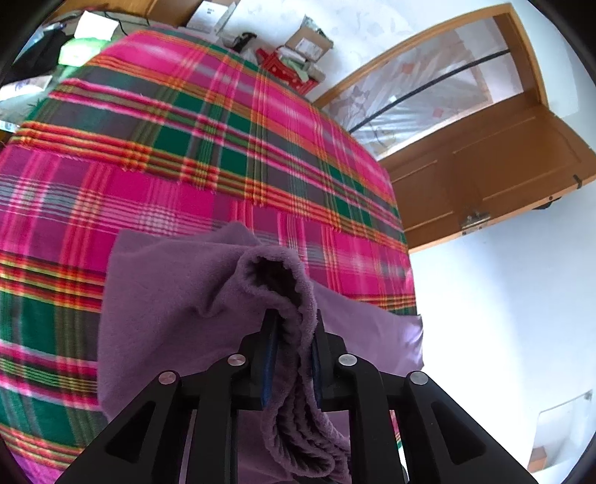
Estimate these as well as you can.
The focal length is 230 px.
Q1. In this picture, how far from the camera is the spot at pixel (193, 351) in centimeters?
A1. The depth at the spot at pixel (193, 351) is 14 cm.

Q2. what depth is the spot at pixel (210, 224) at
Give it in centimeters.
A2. The spot at pixel (210, 224) appears at a camera distance of 21 cm.

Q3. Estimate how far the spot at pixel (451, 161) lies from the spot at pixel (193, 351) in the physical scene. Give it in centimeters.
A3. The spot at pixel (193, 351) and the spot at pixel (451, 161) sit about 172 cm from each other.

